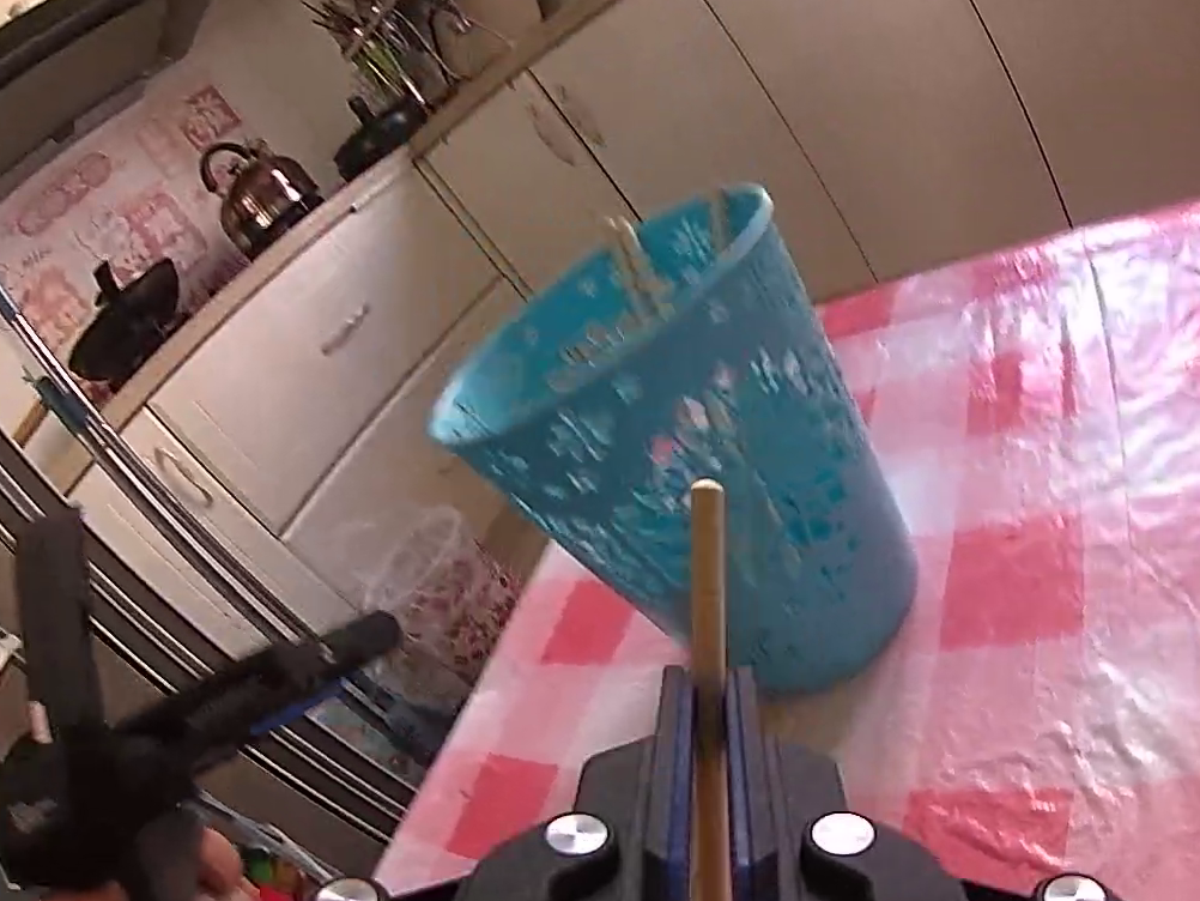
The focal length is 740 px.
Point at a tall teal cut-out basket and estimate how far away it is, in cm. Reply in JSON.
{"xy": [593, 409], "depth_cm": 18.7}
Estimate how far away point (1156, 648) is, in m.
0.205
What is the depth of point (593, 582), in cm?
41.3
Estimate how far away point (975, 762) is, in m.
0.218
